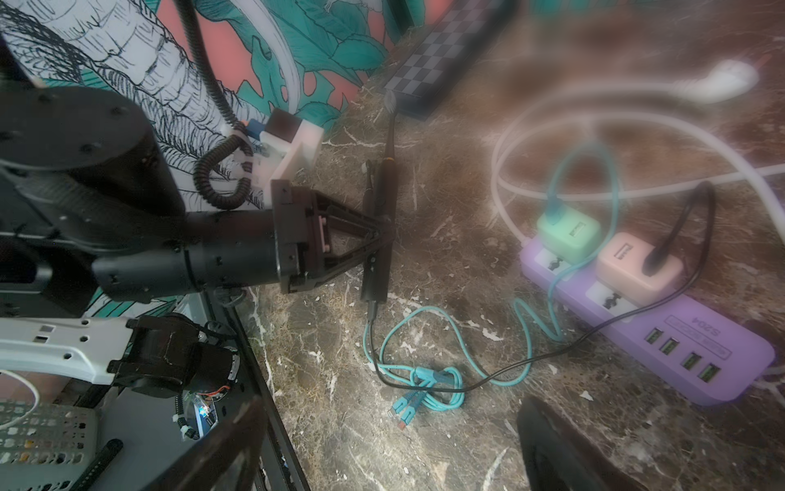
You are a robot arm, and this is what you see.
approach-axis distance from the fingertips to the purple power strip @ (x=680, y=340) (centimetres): 8.6
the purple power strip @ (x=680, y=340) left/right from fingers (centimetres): right: 20.3
